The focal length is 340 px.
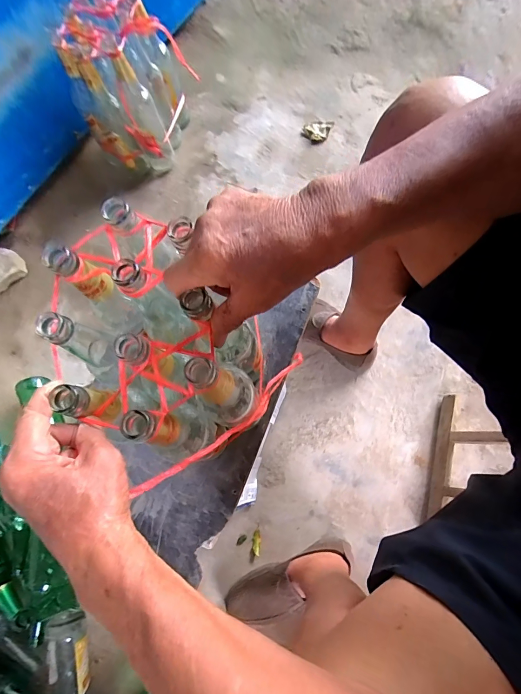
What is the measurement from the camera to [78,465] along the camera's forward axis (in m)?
0.26

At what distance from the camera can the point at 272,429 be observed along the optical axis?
75.3cm

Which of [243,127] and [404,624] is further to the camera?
[243,127]

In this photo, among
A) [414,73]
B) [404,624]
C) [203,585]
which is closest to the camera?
[404,624]

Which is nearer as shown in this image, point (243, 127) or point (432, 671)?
point (432, 671)

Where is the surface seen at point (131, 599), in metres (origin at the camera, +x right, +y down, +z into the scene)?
(-0.077, 0.153, 0.189)

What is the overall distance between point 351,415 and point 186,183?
78.9cm

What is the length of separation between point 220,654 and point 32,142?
1.21 meters

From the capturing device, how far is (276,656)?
0.573 ft

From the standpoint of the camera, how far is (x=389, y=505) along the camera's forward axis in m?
0.66

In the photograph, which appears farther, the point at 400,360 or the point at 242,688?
the point at 400,360

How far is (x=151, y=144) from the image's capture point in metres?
0.98

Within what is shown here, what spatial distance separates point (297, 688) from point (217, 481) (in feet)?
1.22

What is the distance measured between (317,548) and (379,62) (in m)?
1.36

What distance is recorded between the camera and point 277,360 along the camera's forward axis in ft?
1.88

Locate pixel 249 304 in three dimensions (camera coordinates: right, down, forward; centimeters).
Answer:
(-0.7, -3.1, 30.0)

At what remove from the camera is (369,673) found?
0.19m

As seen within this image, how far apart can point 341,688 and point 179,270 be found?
0.30 metres

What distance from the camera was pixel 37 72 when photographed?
0.97m

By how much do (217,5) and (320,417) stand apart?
1.39m

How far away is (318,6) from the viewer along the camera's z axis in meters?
1.26

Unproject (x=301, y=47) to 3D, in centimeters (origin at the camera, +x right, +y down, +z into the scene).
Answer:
(13.8, -89.7, 119.8)

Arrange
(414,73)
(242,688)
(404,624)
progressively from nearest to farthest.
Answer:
(242,688), (404,624), (414,73)
